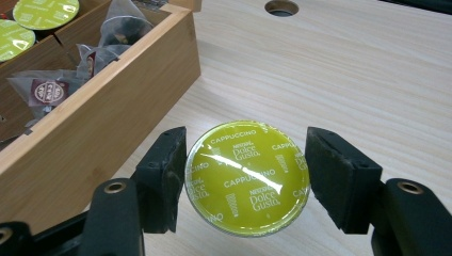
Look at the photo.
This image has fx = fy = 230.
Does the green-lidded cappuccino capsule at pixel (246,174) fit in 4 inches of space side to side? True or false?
true
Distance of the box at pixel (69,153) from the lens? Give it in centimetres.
14.6 centimetres
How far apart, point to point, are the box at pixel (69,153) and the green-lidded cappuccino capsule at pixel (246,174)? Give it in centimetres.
12.5 centimetres
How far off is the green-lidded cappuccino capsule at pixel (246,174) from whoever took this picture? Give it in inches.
3.2 inches
